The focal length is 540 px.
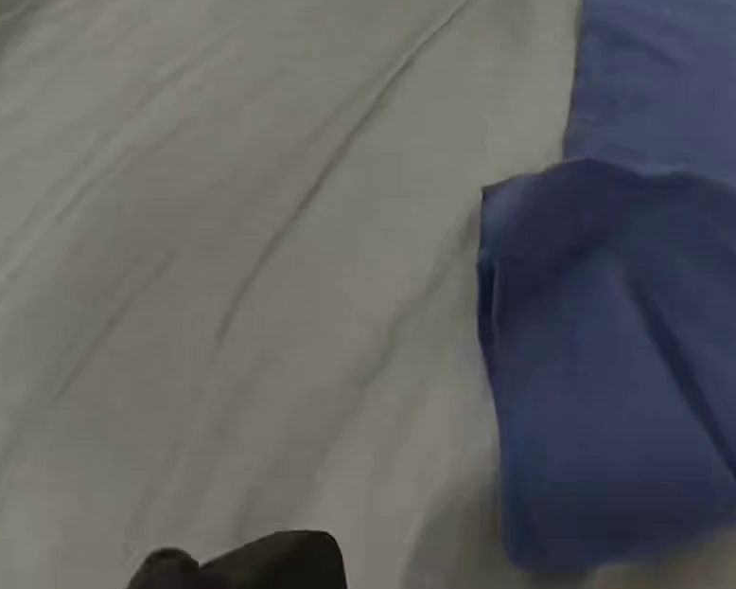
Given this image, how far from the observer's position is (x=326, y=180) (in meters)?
0.196

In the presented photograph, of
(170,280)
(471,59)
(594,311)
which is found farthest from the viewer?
(471,59)

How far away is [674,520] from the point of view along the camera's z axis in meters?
0.115

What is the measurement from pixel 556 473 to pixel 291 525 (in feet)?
0.234

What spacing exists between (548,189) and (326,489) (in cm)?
11.8

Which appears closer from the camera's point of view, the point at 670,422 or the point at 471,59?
the point at 670,422

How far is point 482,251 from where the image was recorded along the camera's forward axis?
0.551 ft

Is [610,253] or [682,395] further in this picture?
[610,253]

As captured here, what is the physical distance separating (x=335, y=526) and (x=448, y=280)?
3.12 inches

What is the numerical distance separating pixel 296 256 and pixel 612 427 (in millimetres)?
112

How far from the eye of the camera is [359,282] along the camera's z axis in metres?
0.171

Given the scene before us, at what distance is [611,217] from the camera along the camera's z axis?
16.3cm

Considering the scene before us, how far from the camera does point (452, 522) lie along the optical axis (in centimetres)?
13.0

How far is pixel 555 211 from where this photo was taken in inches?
6.63

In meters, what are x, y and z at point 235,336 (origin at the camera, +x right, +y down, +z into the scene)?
(-0.042, 0.013, 0.169)

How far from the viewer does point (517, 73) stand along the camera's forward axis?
0.213m

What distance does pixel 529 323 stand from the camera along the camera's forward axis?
153 millimetres

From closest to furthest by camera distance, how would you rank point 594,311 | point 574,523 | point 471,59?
point 574,523 → point 594,311 → point 471,59

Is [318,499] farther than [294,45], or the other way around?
[294,45]

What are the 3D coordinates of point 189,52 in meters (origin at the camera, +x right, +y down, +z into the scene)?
(-0.101, -0.120, 0.262)

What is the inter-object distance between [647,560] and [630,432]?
0.035 metres

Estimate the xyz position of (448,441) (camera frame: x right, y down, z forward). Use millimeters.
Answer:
(20, 39, 140)

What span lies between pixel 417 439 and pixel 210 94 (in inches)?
7.16
